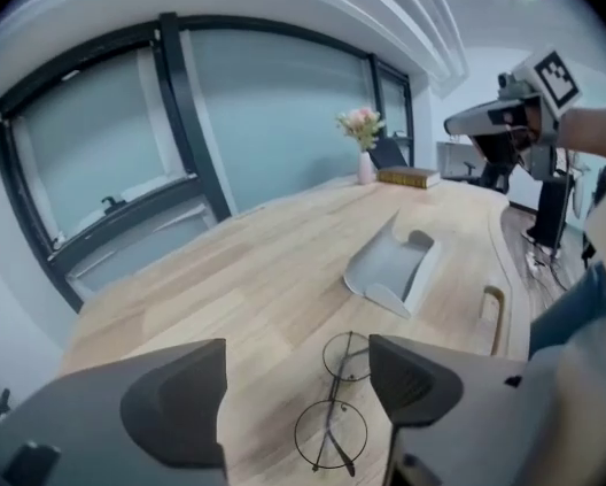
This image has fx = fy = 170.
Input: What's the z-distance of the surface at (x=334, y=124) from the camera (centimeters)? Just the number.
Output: 122.8
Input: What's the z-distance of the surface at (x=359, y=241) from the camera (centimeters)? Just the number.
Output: 32.7
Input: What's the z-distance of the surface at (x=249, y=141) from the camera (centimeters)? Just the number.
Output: 89.3
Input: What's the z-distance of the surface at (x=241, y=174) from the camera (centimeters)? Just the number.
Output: 92.2
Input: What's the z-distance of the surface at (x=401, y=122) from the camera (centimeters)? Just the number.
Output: 192.0
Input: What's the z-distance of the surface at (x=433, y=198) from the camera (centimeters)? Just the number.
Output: 46.2
